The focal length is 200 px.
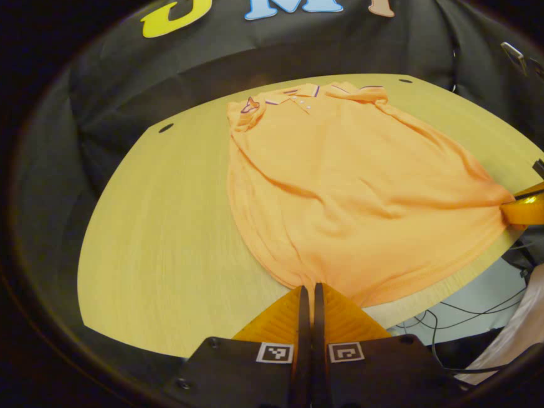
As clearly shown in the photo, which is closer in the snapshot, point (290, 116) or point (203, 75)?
point (290, 116)

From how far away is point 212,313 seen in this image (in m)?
0.155

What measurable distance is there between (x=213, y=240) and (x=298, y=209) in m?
0.101

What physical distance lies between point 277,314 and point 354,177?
186mm

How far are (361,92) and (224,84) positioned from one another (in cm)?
54.2

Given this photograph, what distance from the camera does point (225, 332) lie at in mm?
140

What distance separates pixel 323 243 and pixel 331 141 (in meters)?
0.187

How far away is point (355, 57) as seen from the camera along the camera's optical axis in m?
0.546

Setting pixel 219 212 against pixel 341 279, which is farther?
pixel 219 212

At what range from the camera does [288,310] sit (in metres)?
0.101

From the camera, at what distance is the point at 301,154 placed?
274 mm

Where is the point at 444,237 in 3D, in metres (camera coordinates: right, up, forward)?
(0.165, -0.038, 0.138)

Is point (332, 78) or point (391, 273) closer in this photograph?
point (391, 273)

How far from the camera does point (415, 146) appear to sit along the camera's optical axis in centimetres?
22.9

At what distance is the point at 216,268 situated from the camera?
0.613 feet

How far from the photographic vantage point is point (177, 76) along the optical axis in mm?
563

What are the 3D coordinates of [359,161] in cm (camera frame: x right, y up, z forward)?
(11.1, 6.4, 23.5)
